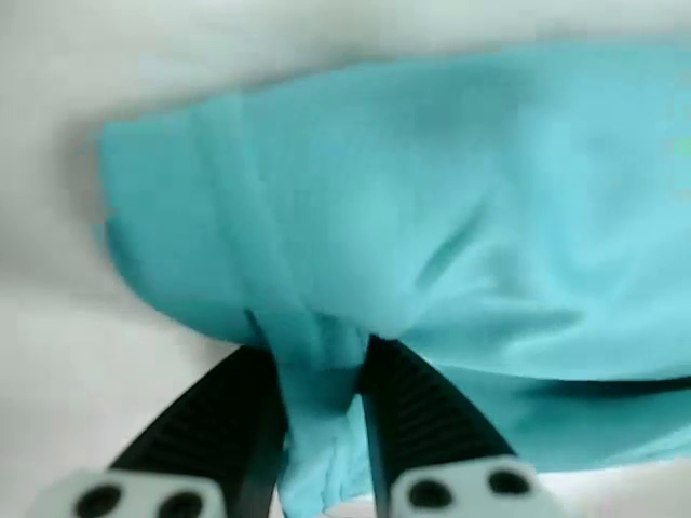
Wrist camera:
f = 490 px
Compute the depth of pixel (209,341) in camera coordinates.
Approx. 11.7 centimetres.
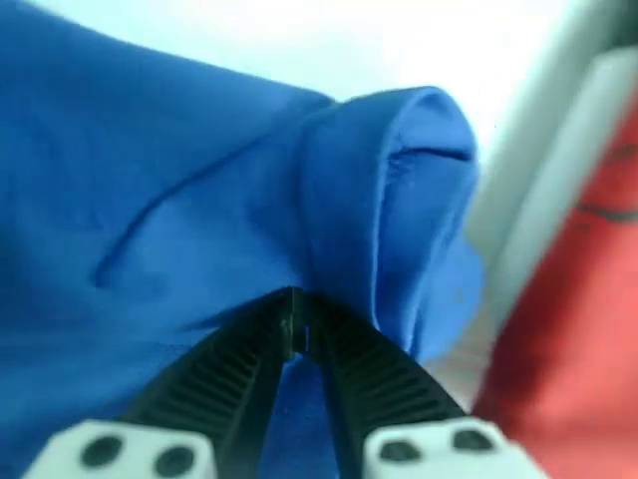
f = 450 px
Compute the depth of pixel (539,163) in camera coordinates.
Approx. 12.1 centimetres.
